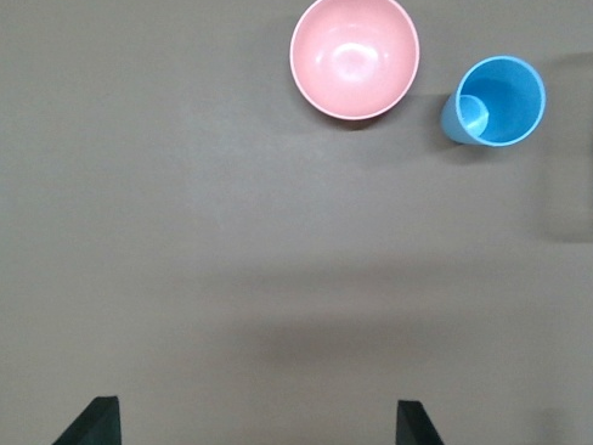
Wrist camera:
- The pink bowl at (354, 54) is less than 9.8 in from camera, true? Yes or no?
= no
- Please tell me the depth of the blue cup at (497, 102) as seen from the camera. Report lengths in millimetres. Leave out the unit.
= 514
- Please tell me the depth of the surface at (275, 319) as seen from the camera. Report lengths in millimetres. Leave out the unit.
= 568
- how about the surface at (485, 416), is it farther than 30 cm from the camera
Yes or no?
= yes
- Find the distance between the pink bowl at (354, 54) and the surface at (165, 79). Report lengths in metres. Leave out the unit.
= 0.22
